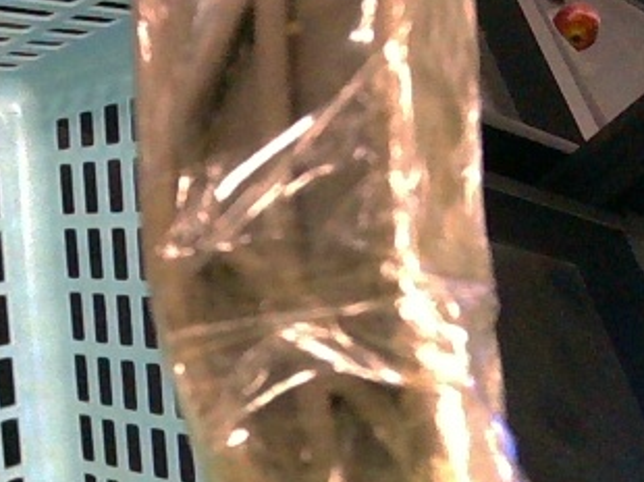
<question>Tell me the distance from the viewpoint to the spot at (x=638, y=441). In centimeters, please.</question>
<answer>The camera is 87.3 cm from the spot at (x=638, y=441).</answer>
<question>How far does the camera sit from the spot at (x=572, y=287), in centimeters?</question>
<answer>Roughly 98.1 cm.</answer>
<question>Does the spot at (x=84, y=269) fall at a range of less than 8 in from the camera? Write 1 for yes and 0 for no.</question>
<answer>0</answer>
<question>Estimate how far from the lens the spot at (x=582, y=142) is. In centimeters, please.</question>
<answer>Maybe 111.3 cm.</answer>
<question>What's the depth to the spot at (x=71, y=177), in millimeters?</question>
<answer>Approximately 322 mm.</answer>
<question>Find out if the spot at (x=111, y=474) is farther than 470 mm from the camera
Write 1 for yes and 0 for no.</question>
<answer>0</answer>
